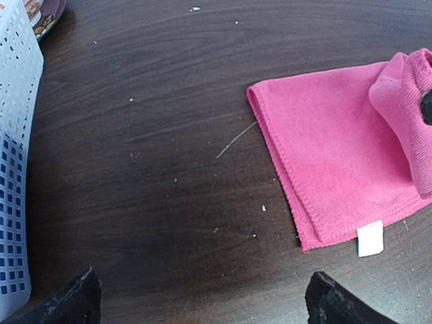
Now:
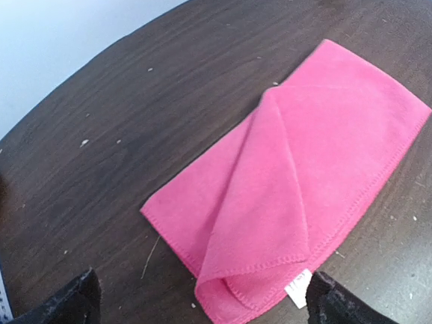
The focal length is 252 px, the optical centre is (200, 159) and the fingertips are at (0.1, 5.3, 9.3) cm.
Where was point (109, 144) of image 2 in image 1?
[224, 20]
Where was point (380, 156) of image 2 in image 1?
out of view
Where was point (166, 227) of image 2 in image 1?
[271, 115]
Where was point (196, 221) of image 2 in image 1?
[302, 125]
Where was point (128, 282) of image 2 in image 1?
[198, 155]
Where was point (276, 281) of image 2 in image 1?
[354, 219]
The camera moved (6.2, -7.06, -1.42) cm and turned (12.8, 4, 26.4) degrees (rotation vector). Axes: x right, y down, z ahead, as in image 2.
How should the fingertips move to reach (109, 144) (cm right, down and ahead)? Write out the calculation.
Same point in image 1: (224, 20)
Lens distortion: too large to triangulate
Depth by eye ≈ 29.4 cm
Right of the camera ≈ -11.2 cm
Down from the camera ≈ -1.9 cm
Offset = (right, down, depth) - fingertips = (-11.2, -1.9, 29.4) - (0.1, 5.3, 9.3) = (-11.3, -7.2, 20.1) cm
Would closing now pinch that exact spot? no
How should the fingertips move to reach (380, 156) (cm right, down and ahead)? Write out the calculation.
Same point in image 1: out of view, so can't triangulate
Depth by eye ≈ 19.6 cm
Right of the camera ≈ 16.9 cm
Down from the camera ≈ -0.3 cm
Offset = (right, down, depth) - fingertips = (16.9, -0.3, 19.6) - (0.1, 5.3, 9.3) = (16.8, -5.6, 10.3) cm
Would closing now pinch that exact spot? no
